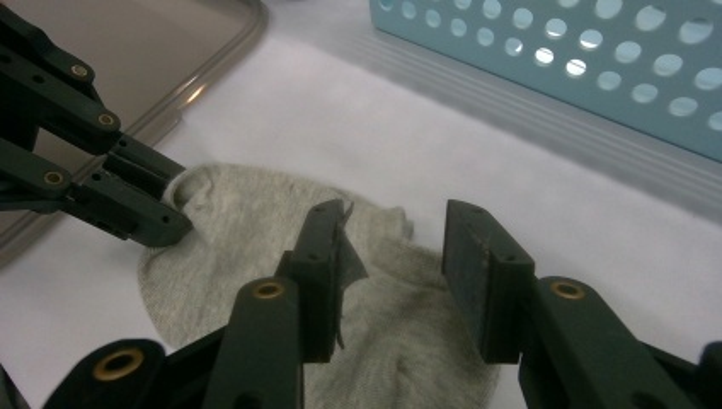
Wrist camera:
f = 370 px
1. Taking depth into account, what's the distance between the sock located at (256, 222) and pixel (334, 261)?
0.08 m
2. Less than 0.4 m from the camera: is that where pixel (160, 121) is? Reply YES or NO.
YES
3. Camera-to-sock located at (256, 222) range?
0.15 m
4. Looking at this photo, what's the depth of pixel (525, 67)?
0.18 m
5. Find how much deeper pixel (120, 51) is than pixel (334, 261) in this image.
0.16 m
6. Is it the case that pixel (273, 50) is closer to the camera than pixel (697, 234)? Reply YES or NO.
NO
